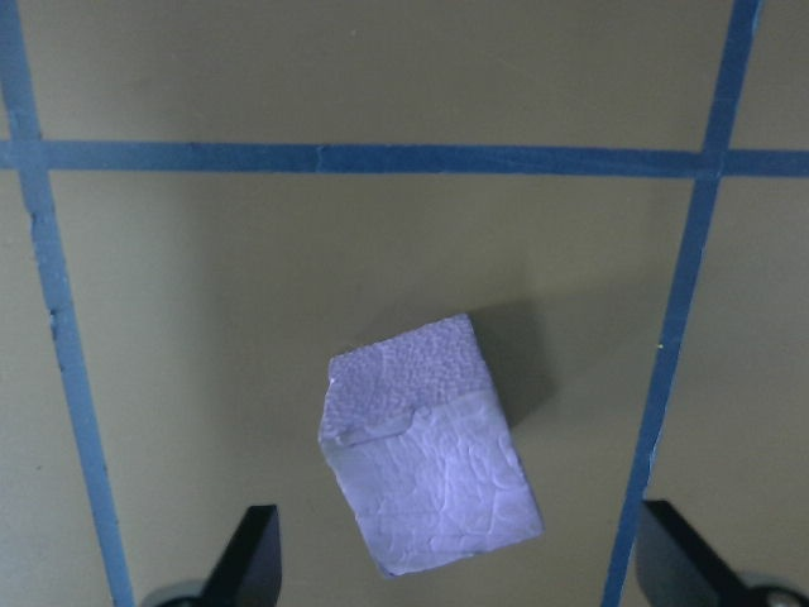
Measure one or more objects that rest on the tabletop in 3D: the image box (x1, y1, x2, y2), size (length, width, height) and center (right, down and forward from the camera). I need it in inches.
- white cube: [319, 315, 544, 577], [2.3, 2.2, 2.5], [0.3, 1.8, 8.4] in

